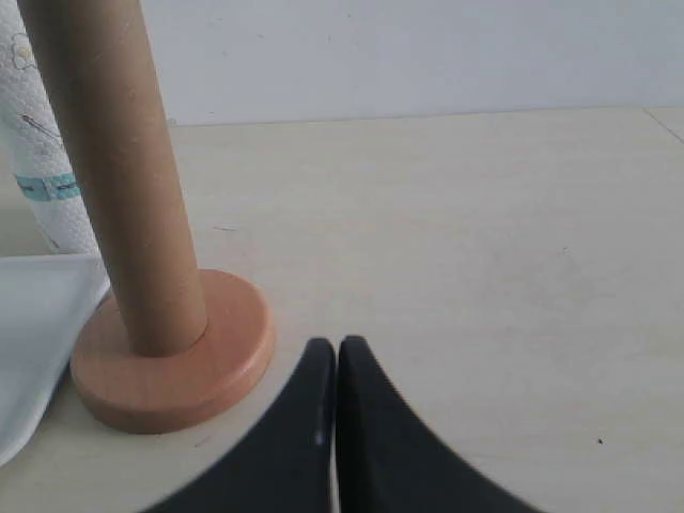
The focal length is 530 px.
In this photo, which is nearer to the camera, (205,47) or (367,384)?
(367,384)

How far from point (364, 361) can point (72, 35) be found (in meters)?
0.20

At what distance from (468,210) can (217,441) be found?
11.64 inches

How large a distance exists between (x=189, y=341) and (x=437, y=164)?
1.086ft

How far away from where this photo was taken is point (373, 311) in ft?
1.25

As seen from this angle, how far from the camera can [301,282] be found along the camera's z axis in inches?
16.19

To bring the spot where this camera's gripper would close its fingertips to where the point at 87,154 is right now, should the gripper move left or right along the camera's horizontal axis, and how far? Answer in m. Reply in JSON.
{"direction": "left", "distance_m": 0.120}

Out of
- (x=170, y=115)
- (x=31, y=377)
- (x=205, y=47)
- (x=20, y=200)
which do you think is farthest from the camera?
(x=170, y=115)

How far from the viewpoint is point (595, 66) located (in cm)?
61.7

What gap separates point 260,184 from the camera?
1.783 ft

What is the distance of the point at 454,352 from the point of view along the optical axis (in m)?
0.34

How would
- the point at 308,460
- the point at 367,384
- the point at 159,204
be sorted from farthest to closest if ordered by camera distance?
1. the point at 159,204
2. the point at 367,384
3. the point at 308,460

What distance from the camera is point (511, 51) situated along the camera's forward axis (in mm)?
610

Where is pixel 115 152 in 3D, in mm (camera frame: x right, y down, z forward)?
(-107, -39, 253)

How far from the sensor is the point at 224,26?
60.1cm

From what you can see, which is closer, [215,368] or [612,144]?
[215,368]

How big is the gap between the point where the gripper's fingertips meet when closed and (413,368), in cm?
22.8

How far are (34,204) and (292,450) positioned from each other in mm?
428

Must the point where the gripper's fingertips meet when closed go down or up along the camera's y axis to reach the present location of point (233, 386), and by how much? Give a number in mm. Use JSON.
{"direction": "down", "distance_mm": 59}

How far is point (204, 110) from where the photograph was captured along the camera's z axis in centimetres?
66.3

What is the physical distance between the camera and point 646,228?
444 millimetres

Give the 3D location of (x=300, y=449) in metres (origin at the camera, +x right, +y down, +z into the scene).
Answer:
(-0.005, 0.030, 0.073)

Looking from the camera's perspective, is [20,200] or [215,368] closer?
[215,368]

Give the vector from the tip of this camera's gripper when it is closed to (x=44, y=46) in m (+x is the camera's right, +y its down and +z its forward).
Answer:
(-0.125, -0.112, 0.106)

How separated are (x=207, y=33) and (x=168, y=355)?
414 mm

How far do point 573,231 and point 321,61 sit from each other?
34.5cm

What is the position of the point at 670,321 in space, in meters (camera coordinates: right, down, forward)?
(0.222, 0.059, 0.357)
